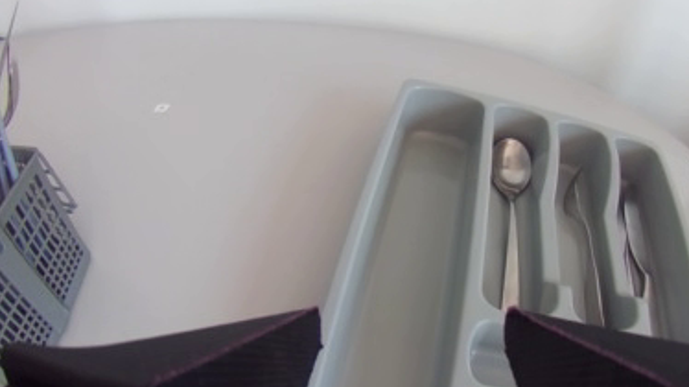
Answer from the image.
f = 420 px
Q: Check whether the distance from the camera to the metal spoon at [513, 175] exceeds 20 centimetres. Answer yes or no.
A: yes
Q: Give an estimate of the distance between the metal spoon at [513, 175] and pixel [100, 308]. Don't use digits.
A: thirty-eight centimetres
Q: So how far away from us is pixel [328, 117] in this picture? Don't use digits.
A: forty-six centimetres
